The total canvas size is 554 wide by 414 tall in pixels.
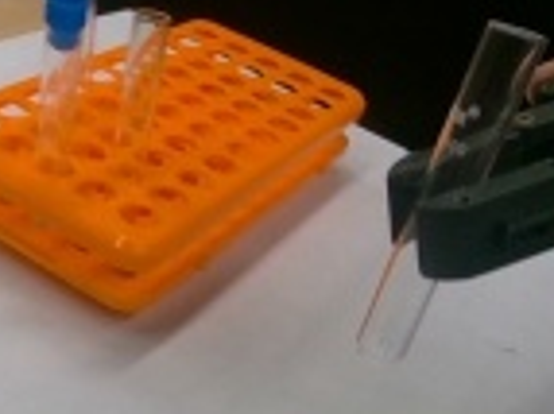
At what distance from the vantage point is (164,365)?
33.7 cm

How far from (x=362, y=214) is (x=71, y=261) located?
0.659 ft

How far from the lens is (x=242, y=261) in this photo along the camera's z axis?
0.417 meters

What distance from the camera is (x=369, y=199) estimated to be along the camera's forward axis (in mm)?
511

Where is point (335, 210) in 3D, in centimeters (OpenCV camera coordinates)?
(3.1, 0.3, 48.7)

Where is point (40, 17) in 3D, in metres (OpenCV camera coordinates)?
(-0.183, -0.146, 0.640)

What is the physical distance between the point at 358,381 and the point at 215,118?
15.6cm

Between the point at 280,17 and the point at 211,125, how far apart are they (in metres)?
0.923

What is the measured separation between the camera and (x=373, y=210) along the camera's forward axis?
50.0cm

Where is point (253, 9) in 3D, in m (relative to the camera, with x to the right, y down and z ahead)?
(-0.041, -0.305, 1.334)

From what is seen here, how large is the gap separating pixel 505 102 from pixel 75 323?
201 millimetres

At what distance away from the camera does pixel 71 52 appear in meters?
0.310

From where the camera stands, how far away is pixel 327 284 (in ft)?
1.382

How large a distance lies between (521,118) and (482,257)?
0.165 ft

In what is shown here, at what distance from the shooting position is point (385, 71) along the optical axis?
4.064 ft

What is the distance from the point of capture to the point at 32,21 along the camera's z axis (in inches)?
24.84

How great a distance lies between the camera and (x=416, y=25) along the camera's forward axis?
1192mm

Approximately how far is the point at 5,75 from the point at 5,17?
5.15 inches
